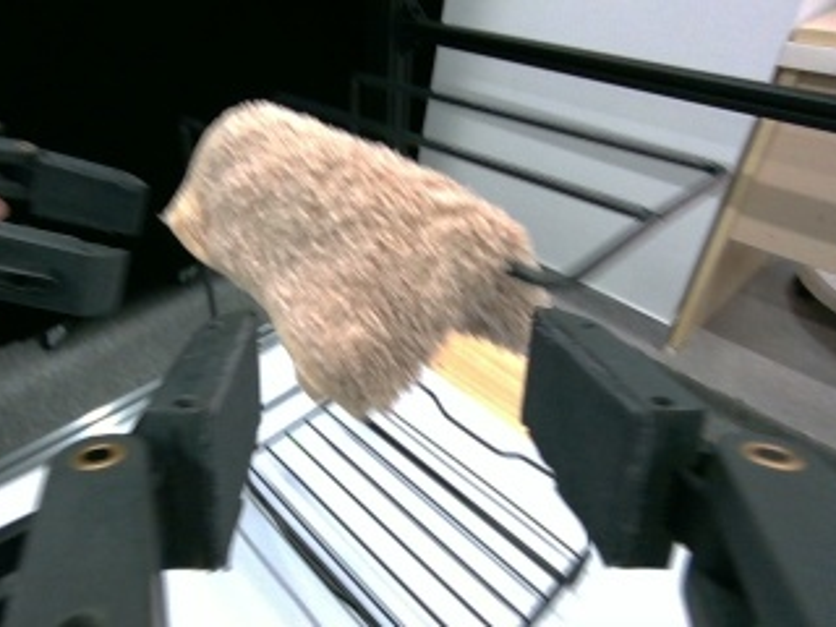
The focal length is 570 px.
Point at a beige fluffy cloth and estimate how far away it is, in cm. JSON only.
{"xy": [367, 249], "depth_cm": 15.6}
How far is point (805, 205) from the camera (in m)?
1.10
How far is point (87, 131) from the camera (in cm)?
116.8
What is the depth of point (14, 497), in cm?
40.5
